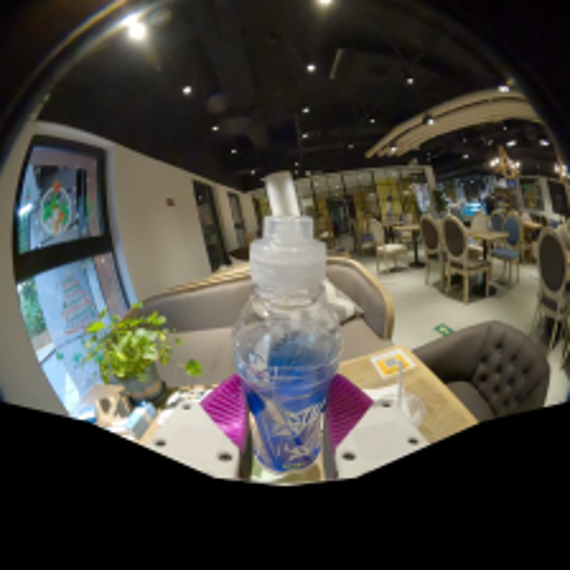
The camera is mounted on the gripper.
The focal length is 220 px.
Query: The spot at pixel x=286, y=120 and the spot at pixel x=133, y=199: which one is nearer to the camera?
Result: the spot at pixel x=133, y=199
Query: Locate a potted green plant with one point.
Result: x=128, y=352
